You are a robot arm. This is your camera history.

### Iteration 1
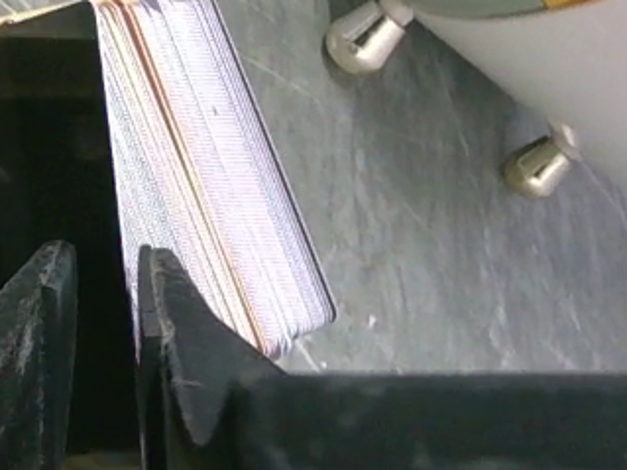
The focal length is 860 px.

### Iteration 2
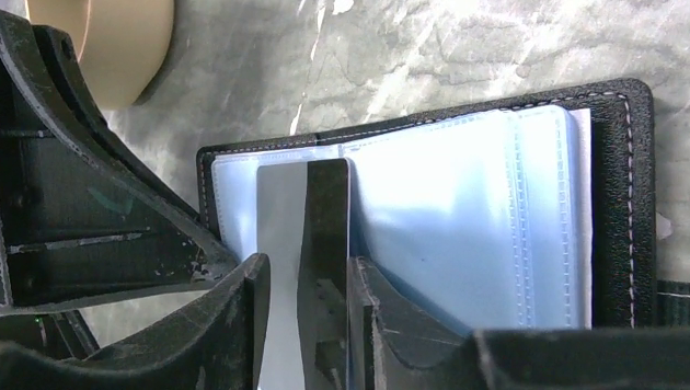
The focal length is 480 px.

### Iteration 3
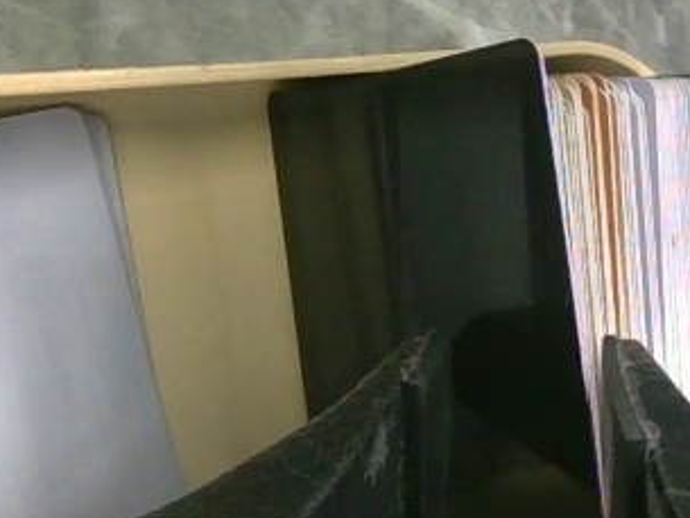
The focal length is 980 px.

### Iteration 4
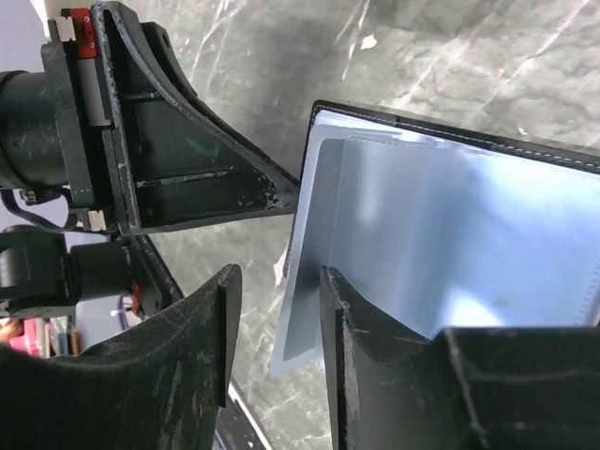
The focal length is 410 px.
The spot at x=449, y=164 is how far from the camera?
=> Somewhere near 0.155 meters.
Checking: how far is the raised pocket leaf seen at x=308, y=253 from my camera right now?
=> Close to 0.145 meters.
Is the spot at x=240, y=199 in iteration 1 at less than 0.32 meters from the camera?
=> Yes.
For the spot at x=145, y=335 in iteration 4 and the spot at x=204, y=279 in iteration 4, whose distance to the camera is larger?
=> The more distant is the spot at x=204, y=279 in iteration 4.
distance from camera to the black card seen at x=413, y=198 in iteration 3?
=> The camera is 0.157 meters from the black card seen at x=413, y=198 in iteration 3.
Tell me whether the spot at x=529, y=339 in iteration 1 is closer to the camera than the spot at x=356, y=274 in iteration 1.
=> No.
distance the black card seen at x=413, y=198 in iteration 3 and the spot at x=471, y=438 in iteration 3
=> It's about 0.039 meters.
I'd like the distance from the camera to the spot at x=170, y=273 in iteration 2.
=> Somewhere near 0.181 meters.
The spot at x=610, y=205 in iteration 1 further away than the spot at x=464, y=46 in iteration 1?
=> Yes.
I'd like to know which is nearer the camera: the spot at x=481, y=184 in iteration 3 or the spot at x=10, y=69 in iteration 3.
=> Going with the spot at x=481, y=184 in iteration 3.
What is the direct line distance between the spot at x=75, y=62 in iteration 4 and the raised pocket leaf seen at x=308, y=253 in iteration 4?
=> My estimate is 0.128 meters.
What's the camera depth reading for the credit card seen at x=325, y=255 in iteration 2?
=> 0.148 meters.
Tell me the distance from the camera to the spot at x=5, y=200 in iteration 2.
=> About 0.151 meters from the camera.
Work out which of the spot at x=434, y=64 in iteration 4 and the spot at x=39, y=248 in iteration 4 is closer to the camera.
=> The spot at x=434, y=64 in iteration 4.
